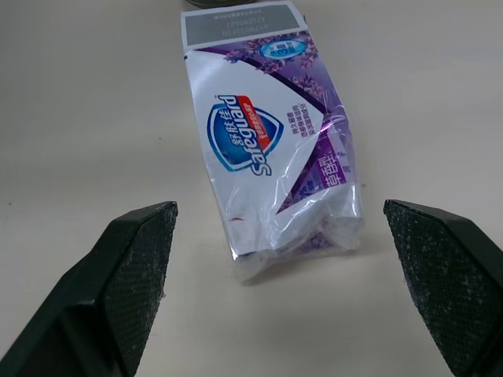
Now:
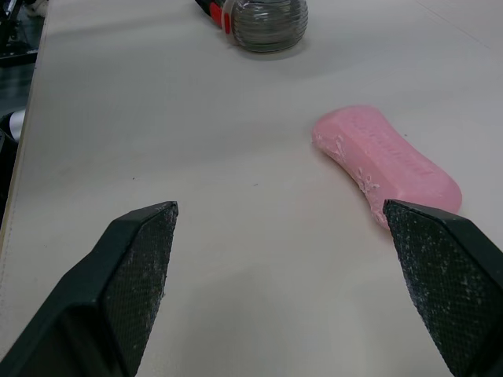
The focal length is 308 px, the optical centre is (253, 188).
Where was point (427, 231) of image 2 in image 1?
on the gripper
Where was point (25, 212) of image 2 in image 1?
out of view
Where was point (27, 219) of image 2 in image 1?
out of view
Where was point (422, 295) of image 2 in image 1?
on the gripper
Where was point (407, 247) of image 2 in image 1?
on the gripper
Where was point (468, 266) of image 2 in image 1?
on the gripper
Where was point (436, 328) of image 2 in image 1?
on the gripper
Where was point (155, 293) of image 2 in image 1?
on the gripper
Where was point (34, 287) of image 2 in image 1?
out of view
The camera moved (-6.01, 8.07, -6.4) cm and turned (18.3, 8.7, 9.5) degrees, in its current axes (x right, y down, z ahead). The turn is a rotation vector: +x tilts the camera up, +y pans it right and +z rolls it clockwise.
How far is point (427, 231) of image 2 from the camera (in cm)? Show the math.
Same point in image 1: it moves with the camera, so can't triangulate
Estimated depth ≈ 7.6 cm
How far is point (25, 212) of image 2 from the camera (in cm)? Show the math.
Same point in image 1: out of view, so can't triangulate
Estimated depth ≈ 18.4 cm
